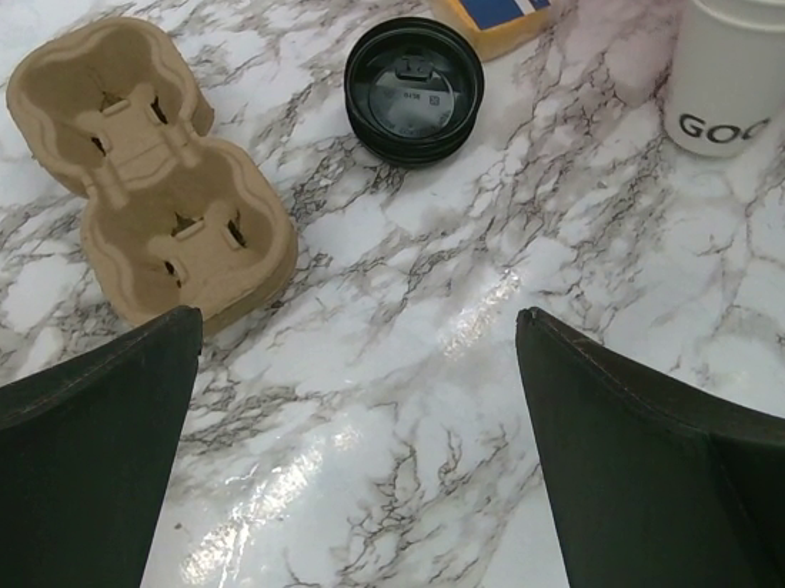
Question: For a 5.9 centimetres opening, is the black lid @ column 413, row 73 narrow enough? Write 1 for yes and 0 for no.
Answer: 0

